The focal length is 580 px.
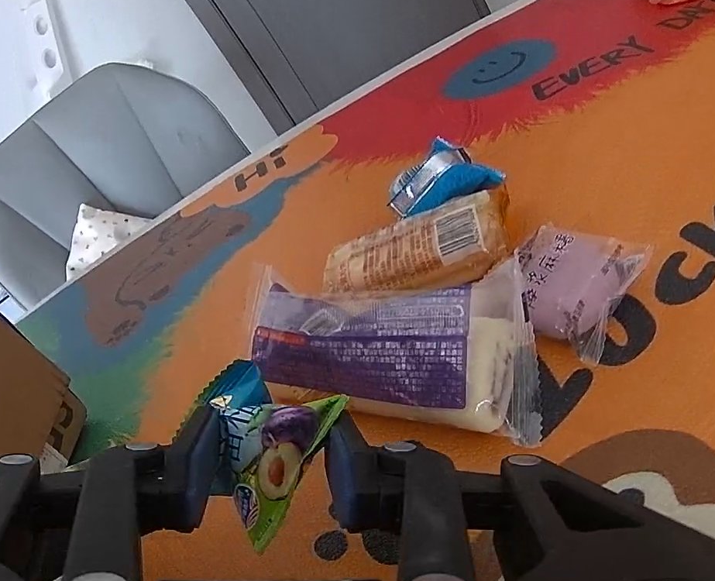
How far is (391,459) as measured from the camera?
99mm

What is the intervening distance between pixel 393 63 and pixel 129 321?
5.259 feet

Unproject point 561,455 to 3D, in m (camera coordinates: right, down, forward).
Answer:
(0.062, 0.049, 0.160)

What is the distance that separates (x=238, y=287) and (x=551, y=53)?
0.264 m

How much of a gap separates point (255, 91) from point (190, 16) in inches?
12.32

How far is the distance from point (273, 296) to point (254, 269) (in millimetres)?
114

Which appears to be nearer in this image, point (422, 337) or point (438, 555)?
point (438, 555)

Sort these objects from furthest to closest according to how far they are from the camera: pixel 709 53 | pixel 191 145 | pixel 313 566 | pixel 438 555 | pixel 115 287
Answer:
1. pixel 191 145
2. pixel 115 287
3. pixel 709 53
4. pixel 313 566
5. pixel 438 555

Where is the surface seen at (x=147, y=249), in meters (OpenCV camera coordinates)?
(-0.174, -0.035, 0.458)

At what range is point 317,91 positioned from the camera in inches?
69.36

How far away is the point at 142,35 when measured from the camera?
1547mm

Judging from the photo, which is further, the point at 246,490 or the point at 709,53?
the point at 709,53

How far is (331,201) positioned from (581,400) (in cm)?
22.4

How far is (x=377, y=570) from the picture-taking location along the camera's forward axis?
0.159 meters

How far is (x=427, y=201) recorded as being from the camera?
0.268m

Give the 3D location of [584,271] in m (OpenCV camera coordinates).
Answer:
(0.074, -0.006, 0.178)

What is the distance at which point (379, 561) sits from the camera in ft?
0.531

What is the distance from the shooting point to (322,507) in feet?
0.614

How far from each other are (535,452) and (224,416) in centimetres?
9.6

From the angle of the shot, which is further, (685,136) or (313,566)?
(685,136)

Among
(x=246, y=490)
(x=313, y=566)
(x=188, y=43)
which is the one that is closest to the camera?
(x=246, y=490)

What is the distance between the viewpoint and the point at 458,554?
0.218ft

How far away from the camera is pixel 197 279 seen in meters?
0.368
